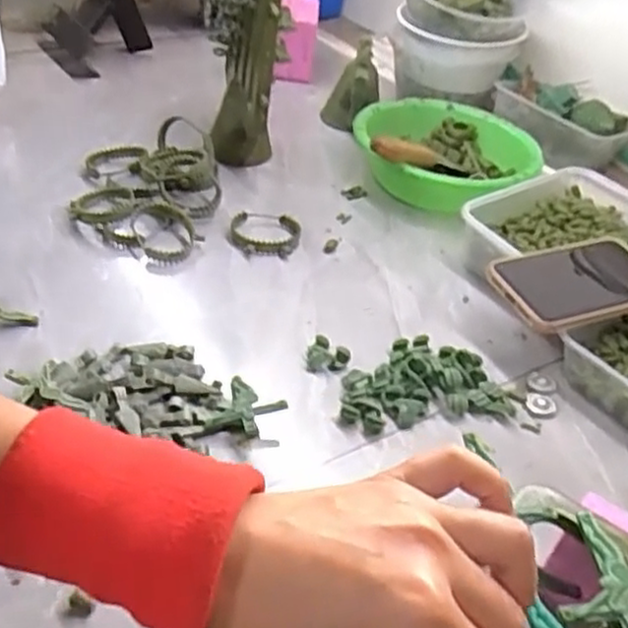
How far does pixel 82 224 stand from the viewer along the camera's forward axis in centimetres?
68.1

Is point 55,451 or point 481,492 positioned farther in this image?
point 481,492

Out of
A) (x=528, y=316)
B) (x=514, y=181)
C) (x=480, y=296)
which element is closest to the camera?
(x=528, y=316)

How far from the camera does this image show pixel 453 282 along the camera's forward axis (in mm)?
710

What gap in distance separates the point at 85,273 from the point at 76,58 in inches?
19.64

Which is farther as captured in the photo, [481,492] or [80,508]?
[481,492]

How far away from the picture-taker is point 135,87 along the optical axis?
1.007 metres

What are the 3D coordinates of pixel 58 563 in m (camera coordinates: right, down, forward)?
(-0.092, 0.090, 0.255)

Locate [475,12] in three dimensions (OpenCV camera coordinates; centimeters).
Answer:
(19.4, -36.4, 89.6)

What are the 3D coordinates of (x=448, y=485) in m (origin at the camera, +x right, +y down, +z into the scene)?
(0.053, 0.068, 0.292)

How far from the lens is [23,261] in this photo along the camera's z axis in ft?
2.104

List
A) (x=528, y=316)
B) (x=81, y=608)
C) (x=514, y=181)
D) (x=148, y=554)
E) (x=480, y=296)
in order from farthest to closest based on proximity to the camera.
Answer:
(x=514, y=181) → (x=480, y=296) → (x=528, y=316) → (x=81, y=608) → (x=148, y=554)

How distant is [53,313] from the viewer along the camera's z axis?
1.961ft

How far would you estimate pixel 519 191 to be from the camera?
2.477ft

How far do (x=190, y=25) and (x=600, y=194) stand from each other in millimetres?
666

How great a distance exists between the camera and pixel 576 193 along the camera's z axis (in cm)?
80.1

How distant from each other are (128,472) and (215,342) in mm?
335

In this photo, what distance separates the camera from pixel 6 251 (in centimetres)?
65.5

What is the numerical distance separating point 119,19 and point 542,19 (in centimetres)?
56.8

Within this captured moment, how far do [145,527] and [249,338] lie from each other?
357 millimetres

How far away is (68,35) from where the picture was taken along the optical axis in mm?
996

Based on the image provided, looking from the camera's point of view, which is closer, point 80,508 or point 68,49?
point 80,508

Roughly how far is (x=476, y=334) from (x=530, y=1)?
49.3 centimetres
